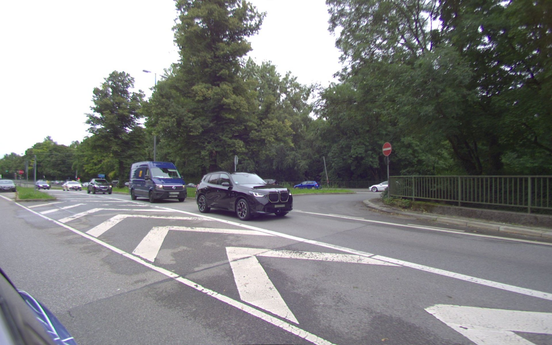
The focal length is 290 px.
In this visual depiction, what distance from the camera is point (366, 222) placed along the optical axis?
927 cm

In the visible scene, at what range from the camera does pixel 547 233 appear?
6.79 meters

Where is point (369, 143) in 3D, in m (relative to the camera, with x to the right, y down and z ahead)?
(14.35, -4.05, 41.91)

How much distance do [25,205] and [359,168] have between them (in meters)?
46.7

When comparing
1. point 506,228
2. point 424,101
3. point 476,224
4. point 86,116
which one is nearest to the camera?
point 506,228

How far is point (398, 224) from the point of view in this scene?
8826 mm

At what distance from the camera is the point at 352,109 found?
15.5m

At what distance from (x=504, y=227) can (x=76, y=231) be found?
1176 centimetres

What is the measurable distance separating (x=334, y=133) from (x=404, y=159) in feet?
35.9

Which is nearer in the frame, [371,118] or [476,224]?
[476,224]

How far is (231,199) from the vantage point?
1024 centimetres

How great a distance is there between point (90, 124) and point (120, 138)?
14.5 feet

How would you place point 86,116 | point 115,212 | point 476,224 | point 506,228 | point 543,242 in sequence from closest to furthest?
point 543,242 < point 506,228 < point 476,224 < point 115,212 < point 86,116

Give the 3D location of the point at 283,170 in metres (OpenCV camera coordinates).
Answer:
(2.17, -0.11, 51.48)

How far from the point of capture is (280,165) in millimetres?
51528

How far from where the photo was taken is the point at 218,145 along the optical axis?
22.5m

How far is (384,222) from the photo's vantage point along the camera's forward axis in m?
9.18

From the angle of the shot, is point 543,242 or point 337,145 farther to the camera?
point 337,145

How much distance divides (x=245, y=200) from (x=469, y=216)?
275 inches

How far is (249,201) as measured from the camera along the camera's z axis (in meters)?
9.45

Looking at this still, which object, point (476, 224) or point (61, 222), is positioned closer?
point (476, 224)

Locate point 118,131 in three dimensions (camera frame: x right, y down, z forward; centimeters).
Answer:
(-2027, -517, 3788)

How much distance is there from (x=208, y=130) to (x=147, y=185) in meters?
6.87
